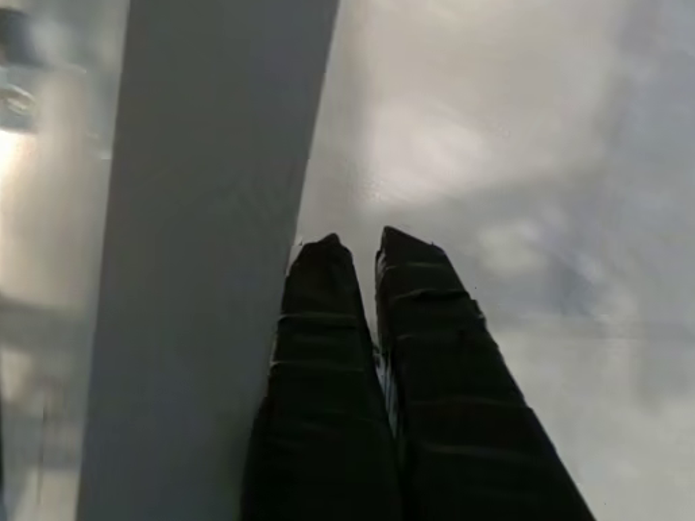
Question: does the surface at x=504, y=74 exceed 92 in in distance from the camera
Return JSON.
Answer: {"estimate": false}

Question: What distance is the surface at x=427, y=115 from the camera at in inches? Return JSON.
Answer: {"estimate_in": 38.6}

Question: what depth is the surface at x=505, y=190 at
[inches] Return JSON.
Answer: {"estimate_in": 41.3}

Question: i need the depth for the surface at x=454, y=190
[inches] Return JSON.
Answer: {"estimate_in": 40.4}

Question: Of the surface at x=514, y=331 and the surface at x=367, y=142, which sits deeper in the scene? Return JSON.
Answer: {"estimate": "surface at x=514, y=331"}

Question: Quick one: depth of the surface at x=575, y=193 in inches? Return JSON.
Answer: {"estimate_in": 42.6}

